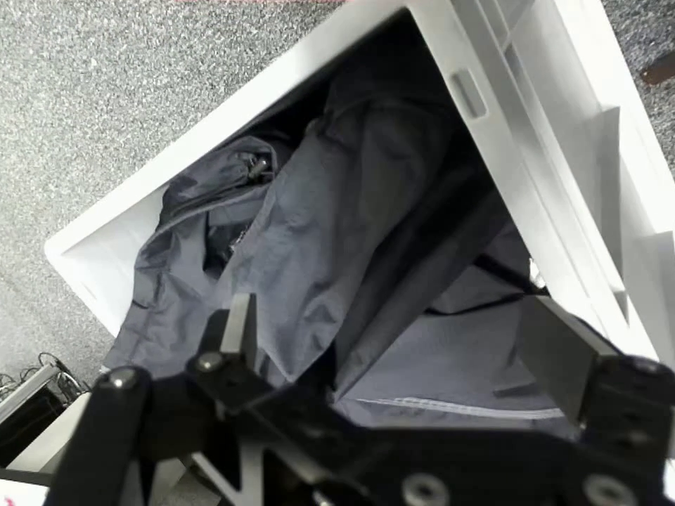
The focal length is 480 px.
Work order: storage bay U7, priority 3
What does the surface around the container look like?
Speckled grey, like carpet
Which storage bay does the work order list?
U7
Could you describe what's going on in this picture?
A black gripper reaches in from the bottom of the view, over a white plastic container holding crumpled dark grey fabric with a pale strip along one part. The container sits on a speckled grey surface, and some thin dark wires are visible at the lower left.
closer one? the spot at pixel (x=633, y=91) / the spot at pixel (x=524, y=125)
the spot at pixel (x=524, y=125)
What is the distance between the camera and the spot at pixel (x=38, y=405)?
255.6 centimetres
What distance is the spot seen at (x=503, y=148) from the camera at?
20.1 centimetres
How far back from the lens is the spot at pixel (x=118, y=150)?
138.4 centimetres
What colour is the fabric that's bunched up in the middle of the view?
Dark grey
